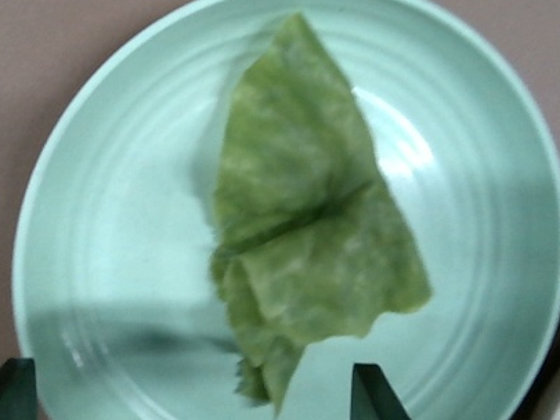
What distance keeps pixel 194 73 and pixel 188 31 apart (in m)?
0.018

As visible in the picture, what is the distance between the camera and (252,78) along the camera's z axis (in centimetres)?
18.0

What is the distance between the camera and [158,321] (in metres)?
0.192

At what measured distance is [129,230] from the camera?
18.4 cm

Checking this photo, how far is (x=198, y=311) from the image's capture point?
0.197 m

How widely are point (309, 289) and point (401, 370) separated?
70mm

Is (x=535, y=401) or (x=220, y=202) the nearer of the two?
(x=220, y=202)

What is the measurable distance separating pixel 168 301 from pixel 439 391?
0.117 meters

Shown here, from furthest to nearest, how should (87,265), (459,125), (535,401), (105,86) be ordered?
(535,401), (459,125), (87,265), (105,86)

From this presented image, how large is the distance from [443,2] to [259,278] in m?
0.131

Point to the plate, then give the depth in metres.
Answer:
(126, 221), 0.183 metres

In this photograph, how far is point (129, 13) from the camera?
0.585 feet

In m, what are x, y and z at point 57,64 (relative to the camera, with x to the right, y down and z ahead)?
(-0.076, -0.050, 0.174)

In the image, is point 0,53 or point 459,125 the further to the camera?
point 459,125

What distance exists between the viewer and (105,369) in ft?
0.601

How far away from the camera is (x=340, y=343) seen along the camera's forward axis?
0.716ft

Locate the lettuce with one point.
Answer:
[306, 221]

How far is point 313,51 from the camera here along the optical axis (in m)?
0.178

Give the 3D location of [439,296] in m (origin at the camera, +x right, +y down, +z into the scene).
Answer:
(0.064, 0.035, 0.228)
